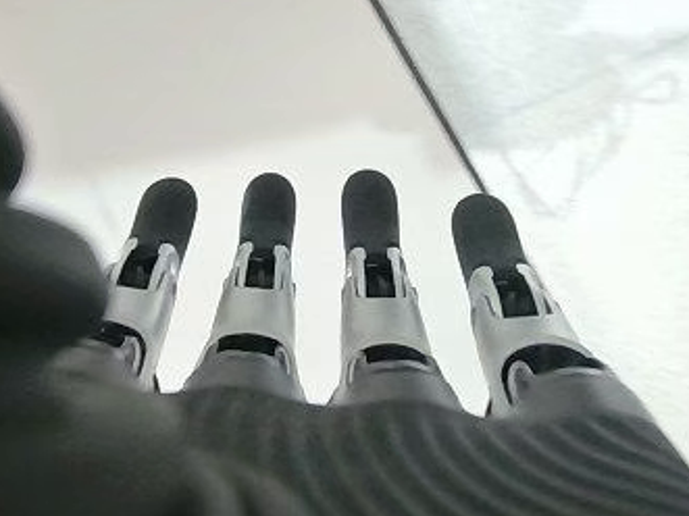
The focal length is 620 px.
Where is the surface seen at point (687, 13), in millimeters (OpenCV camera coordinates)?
(245, -177, 463)

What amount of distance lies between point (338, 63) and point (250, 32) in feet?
0.274

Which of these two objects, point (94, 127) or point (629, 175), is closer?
point (94, 127)

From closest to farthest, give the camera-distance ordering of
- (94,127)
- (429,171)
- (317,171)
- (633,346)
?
(94,127) → (317,171) → (429,171) → (633,346)

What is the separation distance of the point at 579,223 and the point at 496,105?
0.416 feet

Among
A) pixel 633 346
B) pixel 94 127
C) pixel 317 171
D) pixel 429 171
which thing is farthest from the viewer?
pixel 633 346

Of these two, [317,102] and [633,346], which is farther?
[633,346]

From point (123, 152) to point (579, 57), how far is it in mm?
402

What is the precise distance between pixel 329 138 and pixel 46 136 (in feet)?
0.584

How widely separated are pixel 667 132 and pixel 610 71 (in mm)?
64

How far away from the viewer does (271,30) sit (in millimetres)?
321

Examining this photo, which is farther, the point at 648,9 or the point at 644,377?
the point at 644,377

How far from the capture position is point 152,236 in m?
0.118

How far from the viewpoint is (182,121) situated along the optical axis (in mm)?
242

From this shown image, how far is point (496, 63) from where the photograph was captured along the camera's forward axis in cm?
51.0

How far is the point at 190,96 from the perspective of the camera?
0.821ft

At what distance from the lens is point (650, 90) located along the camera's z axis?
495 millimetres

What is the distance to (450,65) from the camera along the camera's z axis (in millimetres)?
520

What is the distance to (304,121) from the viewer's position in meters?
0.321

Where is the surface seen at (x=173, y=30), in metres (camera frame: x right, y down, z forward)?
(-0.073, -0.098, 0.252)

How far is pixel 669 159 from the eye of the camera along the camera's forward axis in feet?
1.696

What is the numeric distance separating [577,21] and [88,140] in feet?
1.347

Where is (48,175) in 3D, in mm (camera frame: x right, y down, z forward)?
(-92, -26, 183)
